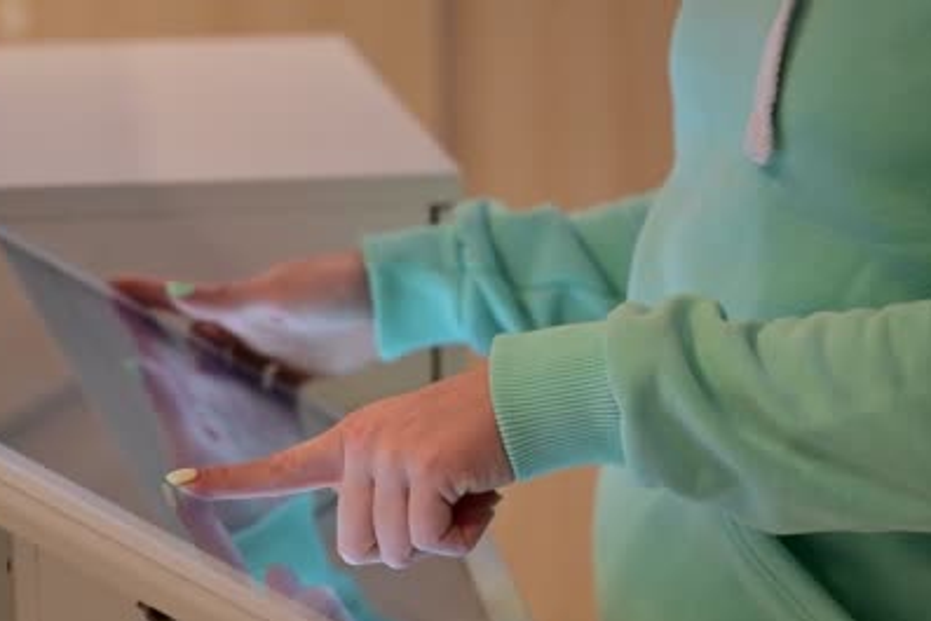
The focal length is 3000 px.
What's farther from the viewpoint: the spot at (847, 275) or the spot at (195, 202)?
The spot at (195, 202).

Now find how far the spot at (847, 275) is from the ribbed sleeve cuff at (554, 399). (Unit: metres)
0.2 m.

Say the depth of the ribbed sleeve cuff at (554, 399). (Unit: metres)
1.5 m.

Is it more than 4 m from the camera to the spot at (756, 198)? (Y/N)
N.

